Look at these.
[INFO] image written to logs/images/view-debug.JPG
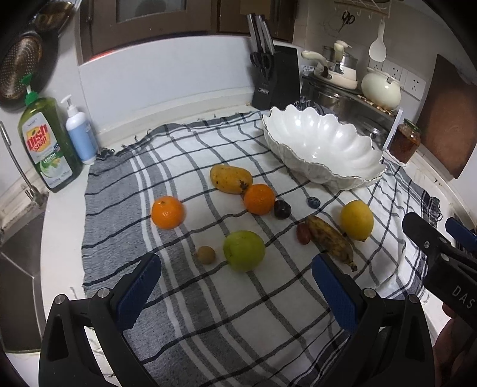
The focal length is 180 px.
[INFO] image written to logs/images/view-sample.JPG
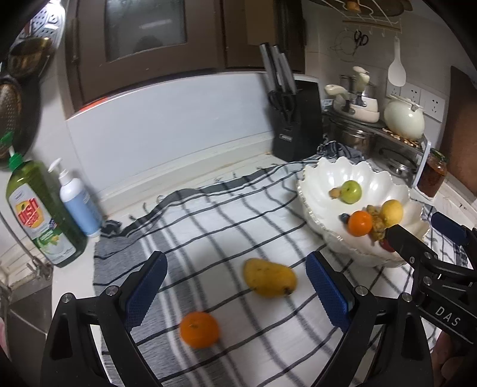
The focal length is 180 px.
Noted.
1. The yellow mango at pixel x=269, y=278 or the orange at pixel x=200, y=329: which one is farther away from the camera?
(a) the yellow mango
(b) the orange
a
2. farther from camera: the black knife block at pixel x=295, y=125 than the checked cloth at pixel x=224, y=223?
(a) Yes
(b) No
a
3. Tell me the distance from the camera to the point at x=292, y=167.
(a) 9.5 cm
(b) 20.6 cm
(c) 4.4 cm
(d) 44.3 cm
d
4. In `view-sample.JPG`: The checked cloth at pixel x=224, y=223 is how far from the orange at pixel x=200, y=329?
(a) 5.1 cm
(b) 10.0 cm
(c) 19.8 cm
c
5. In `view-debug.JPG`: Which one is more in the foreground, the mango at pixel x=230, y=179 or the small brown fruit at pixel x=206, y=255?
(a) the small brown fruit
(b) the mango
a
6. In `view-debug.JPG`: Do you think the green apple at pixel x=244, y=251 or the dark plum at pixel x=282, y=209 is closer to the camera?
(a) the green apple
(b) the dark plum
a
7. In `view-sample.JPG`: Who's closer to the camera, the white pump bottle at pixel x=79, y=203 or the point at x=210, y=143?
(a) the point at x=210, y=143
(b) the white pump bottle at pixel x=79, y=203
b
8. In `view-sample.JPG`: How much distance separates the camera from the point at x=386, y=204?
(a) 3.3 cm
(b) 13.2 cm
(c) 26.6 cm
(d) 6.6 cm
c
